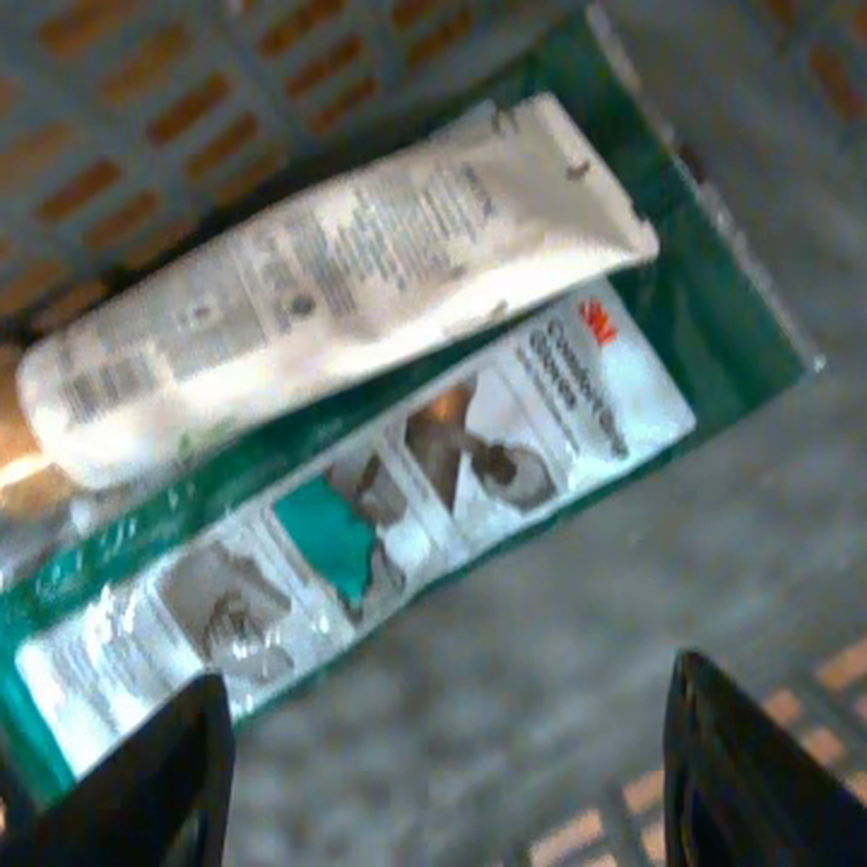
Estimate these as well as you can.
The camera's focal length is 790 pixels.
<question>How far is the gold cap at <3, 437> laterally from where the fingertips are?</question>
<answer>Maybe 12.4cm to the left.</answer>
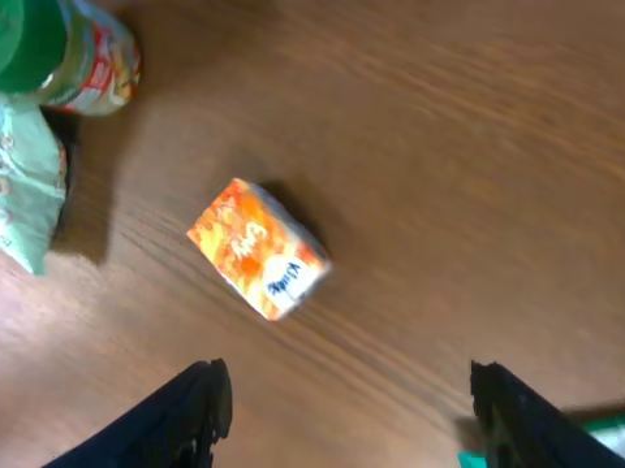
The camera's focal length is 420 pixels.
<question>How far is the small orange box at <259, 250> laterally from where the fingertips are?</question>
<answer>Maybe 4.8cm to the left.</answer>
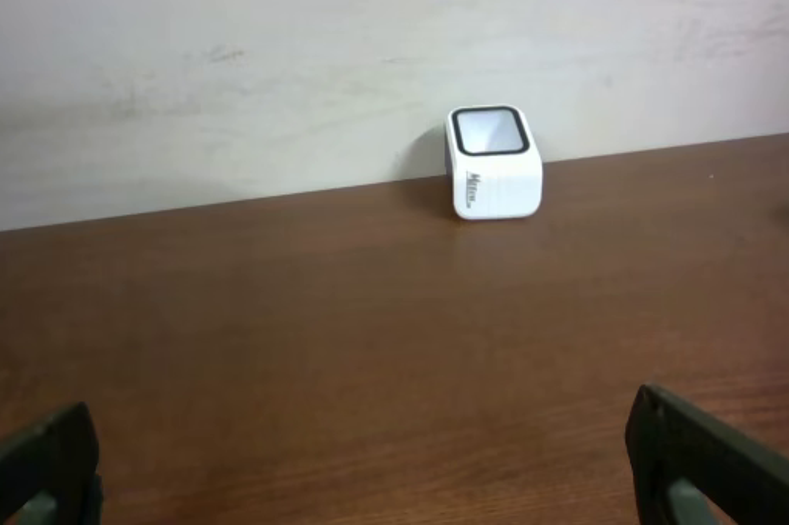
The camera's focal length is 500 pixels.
<question>How far is the scanner at <496, 161> laterally from where the fingertips are?</question>
<answer>Maybe 14.6cm to the right.</answer>
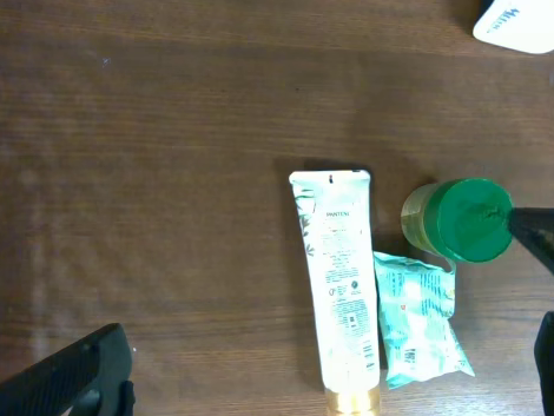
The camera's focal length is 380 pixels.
<question>How far is the tube at <341, 278> laterally from where the fingertips are?</question>
<answer>Maybe 1.5cm to the right.</answer>
